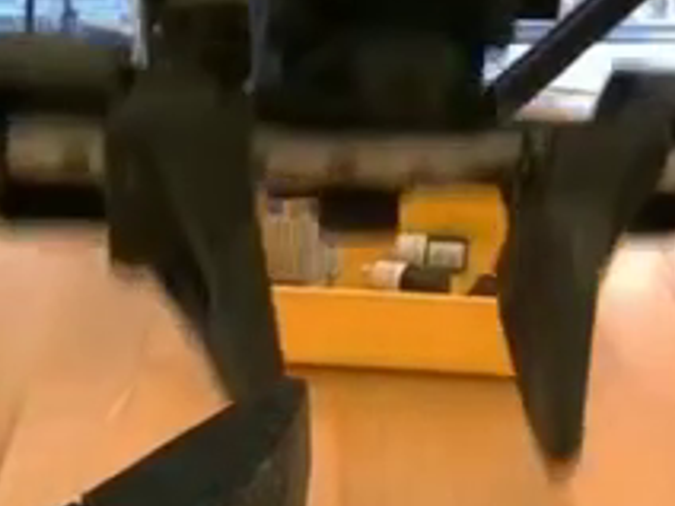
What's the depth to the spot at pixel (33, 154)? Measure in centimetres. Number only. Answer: 23.7
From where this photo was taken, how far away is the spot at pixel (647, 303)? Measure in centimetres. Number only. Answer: 55.5
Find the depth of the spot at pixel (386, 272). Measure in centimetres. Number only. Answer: 55.2
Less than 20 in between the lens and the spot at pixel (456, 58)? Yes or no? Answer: Yes
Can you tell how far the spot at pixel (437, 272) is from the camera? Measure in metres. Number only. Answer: 0.552
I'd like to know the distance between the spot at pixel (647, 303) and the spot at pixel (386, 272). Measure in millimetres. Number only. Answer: 144
